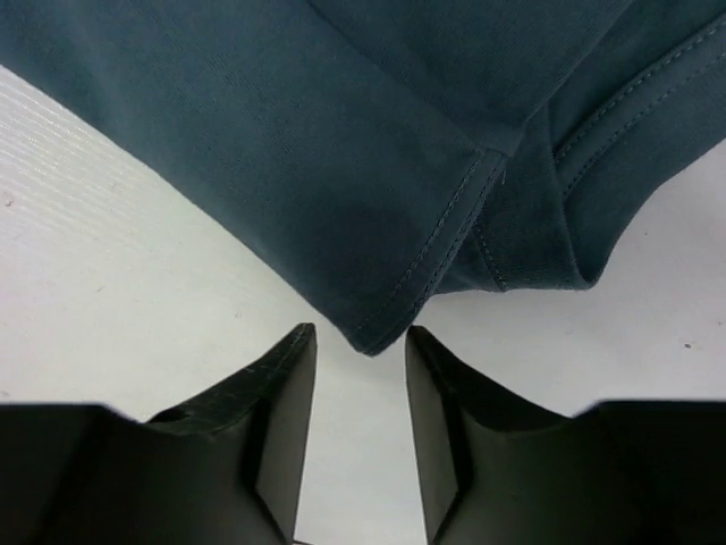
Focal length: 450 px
> If you measured straight from the surface at (467, 201) to the surface at (142, 48) with a ruler, what would you get (centimeters)? Leave out the unit.
7.8
> What distance is the surface at (142, 48) from the camera at (centimeters)? Leave out the unit.
9.1
> The surface at (402, 31) and the cloth seen at (374, 329): which is further from the camera?
cloth seen at (374, 329)
> Which is closer to where the photo was taken from, the surface at (292, 28) or the surface at (238, 231)?
surface at (292, 28)
> Which one is closer to the lens, the surface at (467, 201) or the surface at (313, 492), in this image?
surface at (467, 201)
> What's the 3D distance the surface at (313, 492) to the cloth seen at (374, 329) (centimeters)? Leave out the unit.
22.6
> Find the distance between the surface at (450, 294) and the camera. (Unit: centimeters) Leave out the unit.
16.2
